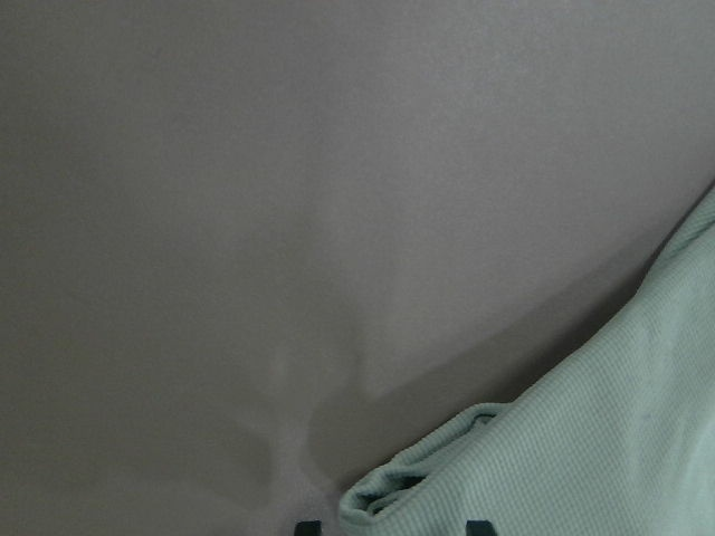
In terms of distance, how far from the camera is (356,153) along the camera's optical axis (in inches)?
6.70

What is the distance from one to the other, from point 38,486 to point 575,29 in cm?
23.6

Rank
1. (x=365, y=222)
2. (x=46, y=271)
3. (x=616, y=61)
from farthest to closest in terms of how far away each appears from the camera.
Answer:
(x=616, y=61), (x=365, y=222), (x=46, y=271)

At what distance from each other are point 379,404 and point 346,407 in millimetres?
12

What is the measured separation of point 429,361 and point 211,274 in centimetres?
8.0

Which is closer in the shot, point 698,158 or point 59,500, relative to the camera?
point 59,500

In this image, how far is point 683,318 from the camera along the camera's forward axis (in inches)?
8.44

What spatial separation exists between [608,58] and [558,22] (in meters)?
0.026

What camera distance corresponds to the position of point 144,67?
0.148 meters

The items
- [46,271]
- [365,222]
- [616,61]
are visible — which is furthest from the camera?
[616,61]

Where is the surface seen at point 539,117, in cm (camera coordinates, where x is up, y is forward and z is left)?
(5.7, 19.2, -6.7)

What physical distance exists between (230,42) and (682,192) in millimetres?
187

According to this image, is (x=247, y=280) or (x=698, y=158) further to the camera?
(x=698, y=158)

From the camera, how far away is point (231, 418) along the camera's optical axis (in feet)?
0.535

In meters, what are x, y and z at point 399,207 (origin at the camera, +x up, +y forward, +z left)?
(0.022, 0.176, -0.014)

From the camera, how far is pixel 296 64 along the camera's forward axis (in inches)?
6.37

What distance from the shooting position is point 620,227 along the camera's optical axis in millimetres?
206

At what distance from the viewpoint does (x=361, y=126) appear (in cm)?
17.0

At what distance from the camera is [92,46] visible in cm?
14.5

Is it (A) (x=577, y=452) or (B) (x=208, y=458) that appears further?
(A) (x=577, y=452)

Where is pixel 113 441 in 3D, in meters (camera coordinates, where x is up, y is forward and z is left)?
(-0.050, 0.153, 0.072)

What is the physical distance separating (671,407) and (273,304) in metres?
0.168

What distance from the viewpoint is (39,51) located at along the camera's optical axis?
0.462 ft
